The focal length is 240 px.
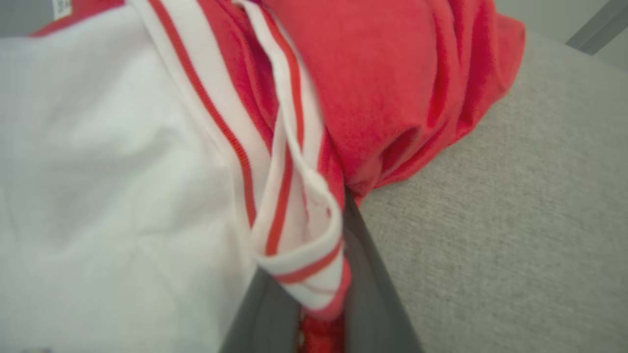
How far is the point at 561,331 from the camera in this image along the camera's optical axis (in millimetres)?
86

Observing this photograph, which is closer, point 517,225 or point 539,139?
point 517,225

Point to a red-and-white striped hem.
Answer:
(294, 205)

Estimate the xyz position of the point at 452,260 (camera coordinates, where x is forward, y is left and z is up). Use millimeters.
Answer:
(94, -56, -36)

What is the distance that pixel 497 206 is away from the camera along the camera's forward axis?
4.24 inches

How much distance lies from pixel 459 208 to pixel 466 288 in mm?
33

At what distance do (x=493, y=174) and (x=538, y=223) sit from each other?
1.14 inches

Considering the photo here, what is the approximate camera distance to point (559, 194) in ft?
0.377

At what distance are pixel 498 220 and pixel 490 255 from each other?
18mm

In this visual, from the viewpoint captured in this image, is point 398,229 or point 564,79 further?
point 564,79

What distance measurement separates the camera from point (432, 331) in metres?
0.082

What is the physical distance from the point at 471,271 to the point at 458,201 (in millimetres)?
30

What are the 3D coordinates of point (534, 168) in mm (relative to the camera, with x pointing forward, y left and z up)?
(121, -116, 0)

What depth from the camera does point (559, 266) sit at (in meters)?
0.097

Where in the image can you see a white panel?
[97,172]

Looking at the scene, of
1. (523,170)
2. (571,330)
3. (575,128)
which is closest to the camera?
(571,330)

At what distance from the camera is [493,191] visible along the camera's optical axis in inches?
4.36

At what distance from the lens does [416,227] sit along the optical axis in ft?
0.323

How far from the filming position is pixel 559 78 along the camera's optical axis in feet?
0.541
